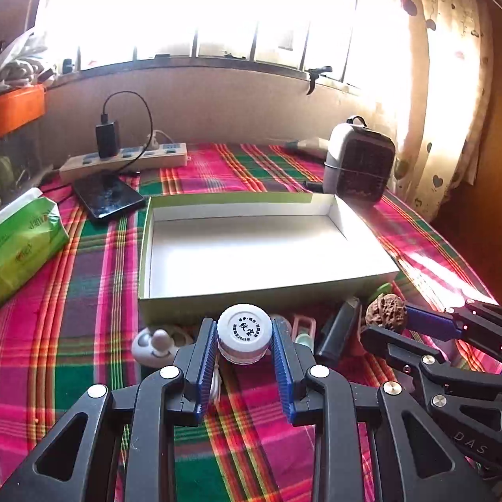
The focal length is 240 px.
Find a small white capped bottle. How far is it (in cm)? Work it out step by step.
Position in the image: (244, 337)
Edges: (245, 303), (245, 365)
Size in the image = 365 - 303 = 62 px
Actual size ≈ 3.1 cm
Distance from the camera = focal length · actual size / size in the image = 240 · 3.1 / 62 = 12.0 cm
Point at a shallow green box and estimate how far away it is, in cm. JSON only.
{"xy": [267, 248], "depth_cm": 26.4}
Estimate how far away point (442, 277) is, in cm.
26.9
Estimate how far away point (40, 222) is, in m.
0.196
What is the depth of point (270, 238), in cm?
27.6
